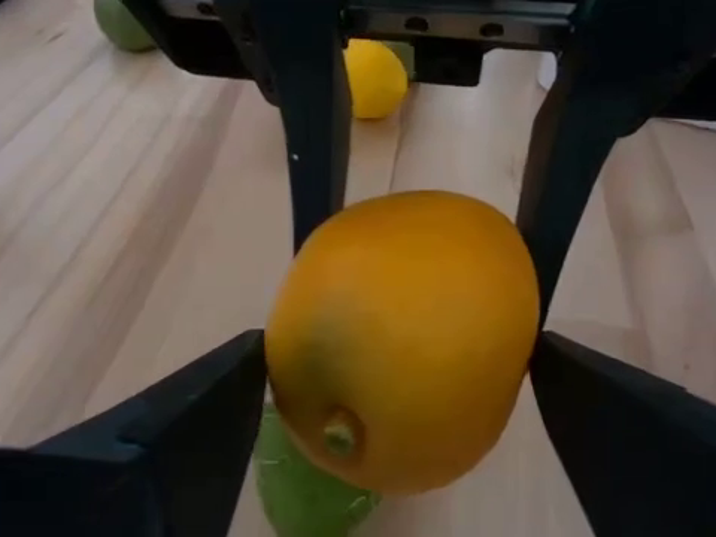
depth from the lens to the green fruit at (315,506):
155 mm.
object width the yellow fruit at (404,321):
51 mm.
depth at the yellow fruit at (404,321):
86 mm.
